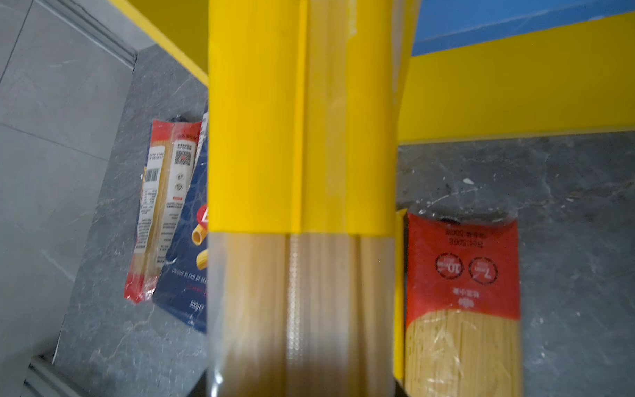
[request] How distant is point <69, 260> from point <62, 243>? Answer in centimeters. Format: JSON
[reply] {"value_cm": 4.2}
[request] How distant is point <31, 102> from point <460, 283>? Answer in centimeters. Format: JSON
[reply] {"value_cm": 82.7}
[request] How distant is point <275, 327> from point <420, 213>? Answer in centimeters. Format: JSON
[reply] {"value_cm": 24.4}
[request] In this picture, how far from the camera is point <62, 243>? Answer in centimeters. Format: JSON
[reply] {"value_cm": 51.0}
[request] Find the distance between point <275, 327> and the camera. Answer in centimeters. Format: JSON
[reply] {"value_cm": 5.2}
